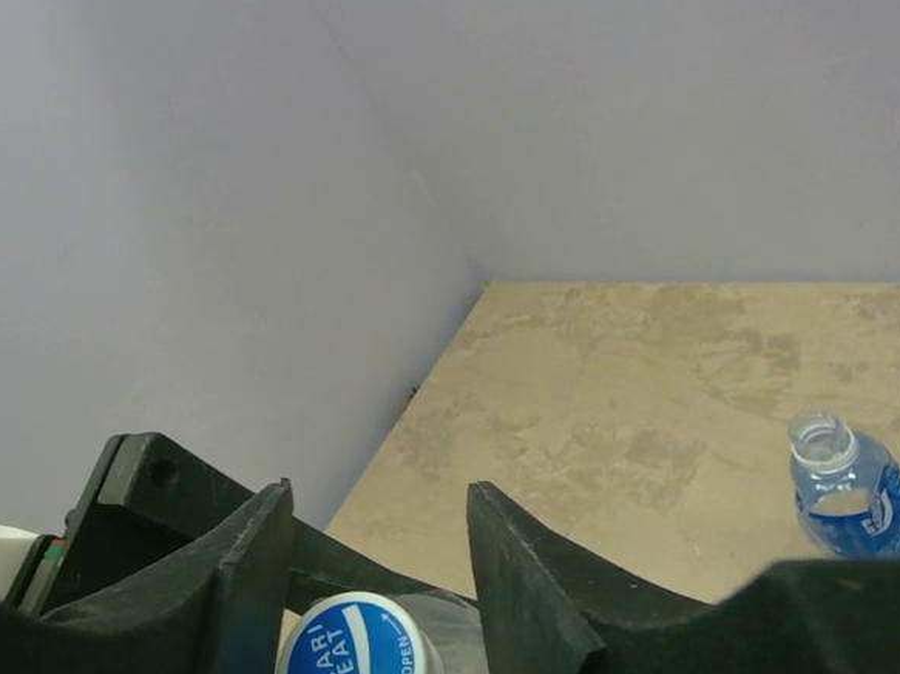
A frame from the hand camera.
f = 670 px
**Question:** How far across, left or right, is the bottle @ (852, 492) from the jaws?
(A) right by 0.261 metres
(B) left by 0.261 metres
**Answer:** (A) right by 0.261 metres

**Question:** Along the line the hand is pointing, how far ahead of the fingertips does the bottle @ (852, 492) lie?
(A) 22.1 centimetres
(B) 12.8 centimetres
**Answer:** (B) 12.8 centimetres

